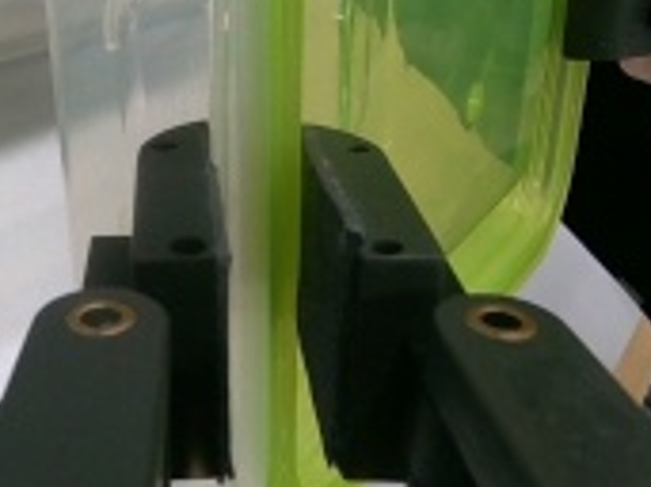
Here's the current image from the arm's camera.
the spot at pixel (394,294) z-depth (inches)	3.3
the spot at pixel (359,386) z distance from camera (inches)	3.4
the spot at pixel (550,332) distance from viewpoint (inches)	3.1
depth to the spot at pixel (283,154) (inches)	4.0
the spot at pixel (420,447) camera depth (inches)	3.3
